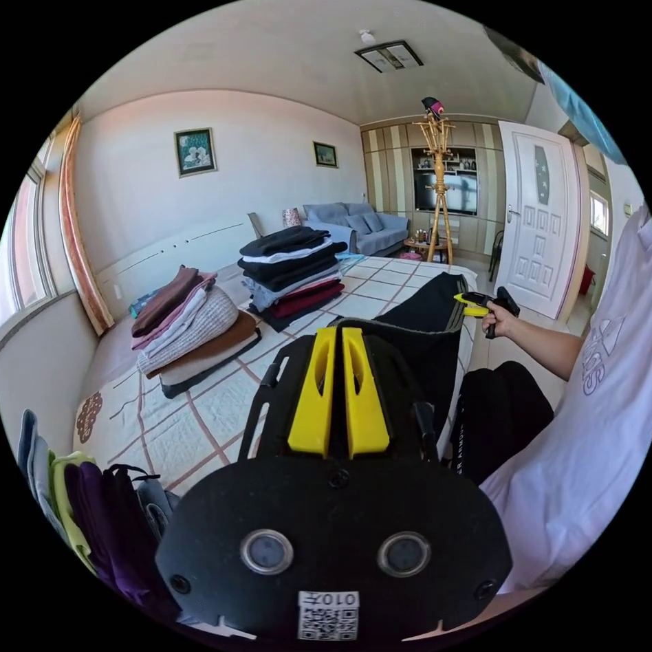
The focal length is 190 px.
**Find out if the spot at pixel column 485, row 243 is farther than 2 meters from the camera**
Yes

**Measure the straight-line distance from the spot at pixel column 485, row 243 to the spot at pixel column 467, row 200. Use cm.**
107.4 centimeters

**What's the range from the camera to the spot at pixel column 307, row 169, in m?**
2.978 meters

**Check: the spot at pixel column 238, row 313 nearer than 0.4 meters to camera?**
No

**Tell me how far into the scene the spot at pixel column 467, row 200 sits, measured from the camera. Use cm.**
306.9 centimeters

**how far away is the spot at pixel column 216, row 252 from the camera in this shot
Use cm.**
238.2 centimeters

